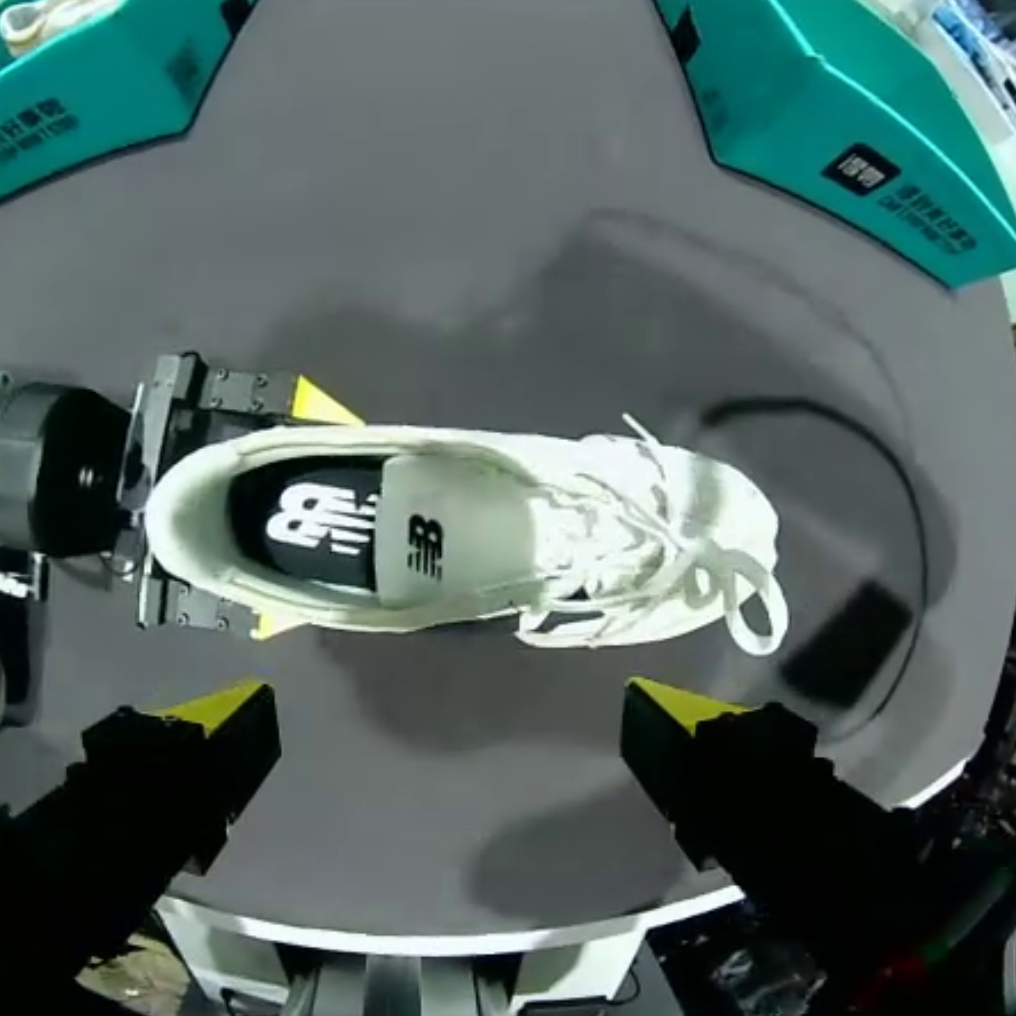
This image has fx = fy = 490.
- Which is wider when you consider the real objects, the shoe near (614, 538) or the tongue?
A. the shoe
B. the tongue
- A
- Where the tongue near (456, 527) currently is, that's where the shoe near (614, 538) should go; what's the move in the camera's left/right, up/down and forward/back directions?
A. left 64 millimetres, up 5 millimetres, back 22 millimetres
B. right 64 millimetres, up 5 millimetres, back 22 millimetres
- A
- Hey, the place where the black insole near (298, 513) is: how would the tongue near (456, 527) have to move to get there, in the camera's left/right, up/down and forward/back?
A. left 70 millimetres, up 5 millimetres, forward 46 millimetres
B. right 70 millimetres, up 5 millimetres, forward 46 millimetres
- A
